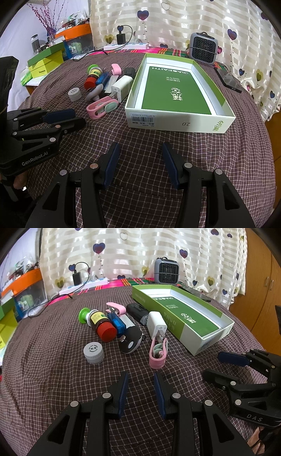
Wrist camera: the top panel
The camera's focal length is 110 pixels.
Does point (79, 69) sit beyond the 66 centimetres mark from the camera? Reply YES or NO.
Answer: NO
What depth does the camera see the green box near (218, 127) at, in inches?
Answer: roughly 4.6 inches
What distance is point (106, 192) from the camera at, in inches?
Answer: roughly 3.4 inches
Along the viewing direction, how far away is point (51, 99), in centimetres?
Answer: roughly 20.3 centimetres
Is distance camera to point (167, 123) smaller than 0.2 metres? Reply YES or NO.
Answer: YES
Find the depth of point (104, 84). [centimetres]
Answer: roughly 20.8 centimetres
